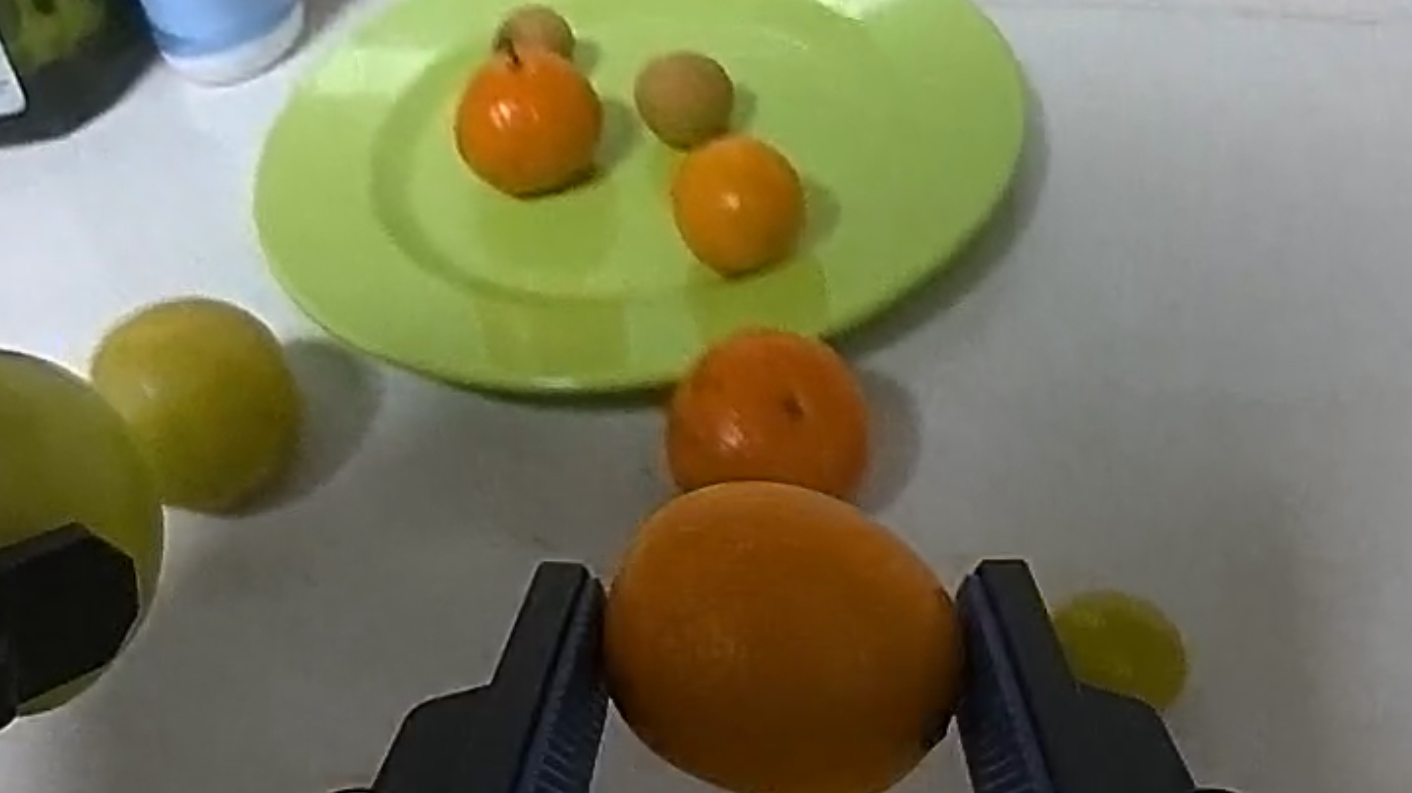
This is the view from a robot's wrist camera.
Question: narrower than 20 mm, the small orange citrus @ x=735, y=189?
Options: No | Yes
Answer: No

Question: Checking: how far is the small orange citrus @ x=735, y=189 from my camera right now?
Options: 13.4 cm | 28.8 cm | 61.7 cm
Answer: 28.8 cm

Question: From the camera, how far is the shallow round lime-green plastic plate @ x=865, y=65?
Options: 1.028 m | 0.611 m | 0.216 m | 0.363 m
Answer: 0.363 m

